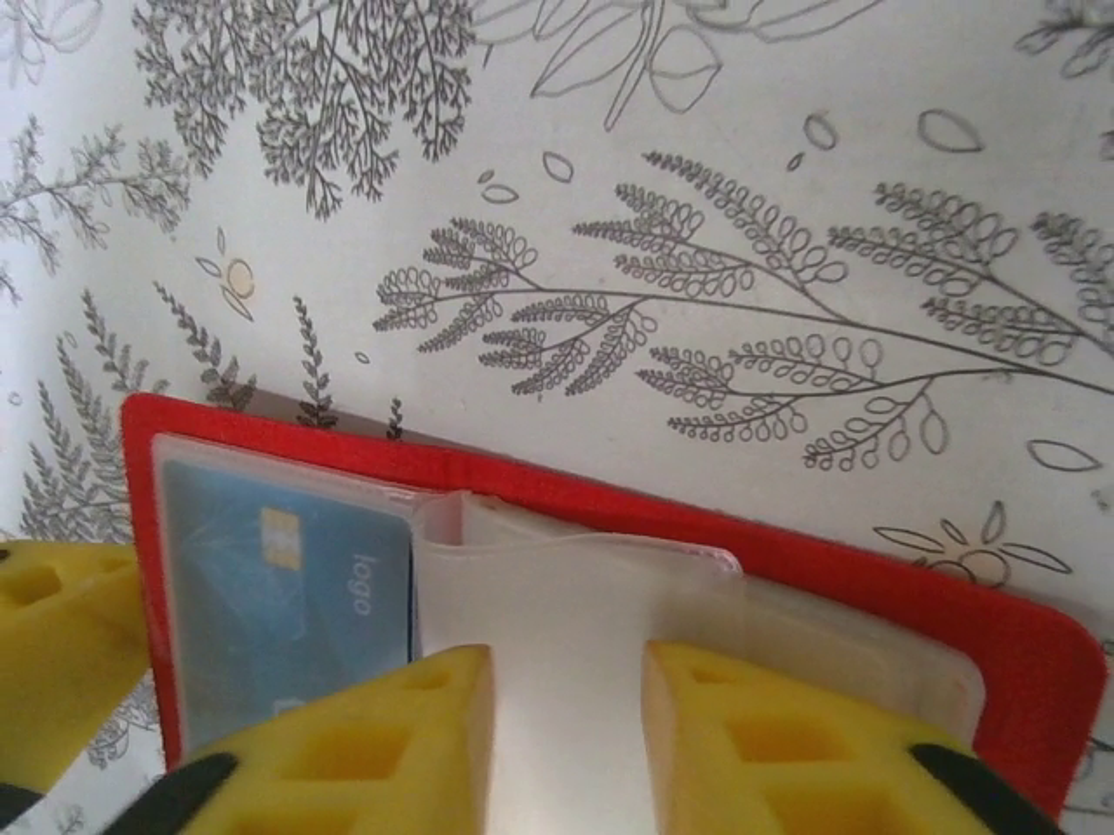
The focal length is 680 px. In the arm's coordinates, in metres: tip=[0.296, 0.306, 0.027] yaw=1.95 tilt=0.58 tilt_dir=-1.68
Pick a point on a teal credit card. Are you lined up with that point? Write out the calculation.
Teal credit card: pixel (288, 578)
Spot straight below the gripper: (590, 656)
Offset right in the picture ≈ -0.058 m
Offset up in the picture ≈ 0.003 m
Picture right, in the arm's axes = (cos(yaw), sin(yaw)) = (cos(1.95), sin(1.95)) = (-0.370, 0.929)
Picture up, in the arm's axes = (-sin(yaw), cos(yaw)) = (-0.929, -0.370)
Move = offset right × picture right + offset up × picture up = -0.058 × (-0.370, 0.929) + 0.003 × (-0.929, -0.370) = (0.019, -0.055) m
New position = tip + move = (0.296, 0.306) + (0.019, -0.055) = (0.315, 0.251) m
Length of the move = √(0.019² + (-0.055)²) = 0.058 m
Lined up (within 0.02 m)? 0.058 ≥ 0.02, so no
